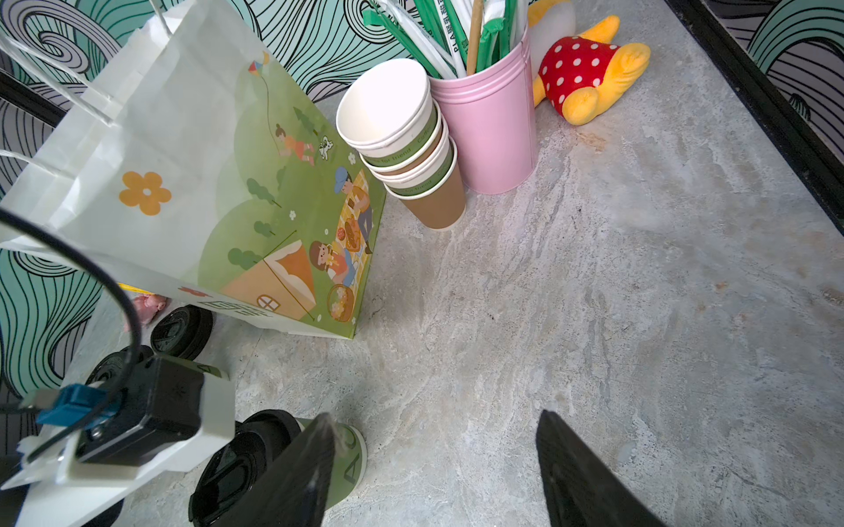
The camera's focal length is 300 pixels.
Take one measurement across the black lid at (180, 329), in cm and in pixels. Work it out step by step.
Physical size ~ 8.8 cm
Opposite edges: (157, 324), (209, 337)
Size in pixels = sqrt((209 - 157)**2 + (337 - 324)**2) = 54 px
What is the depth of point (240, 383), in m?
0.406
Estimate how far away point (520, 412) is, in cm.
27.8
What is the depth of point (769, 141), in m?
0.294
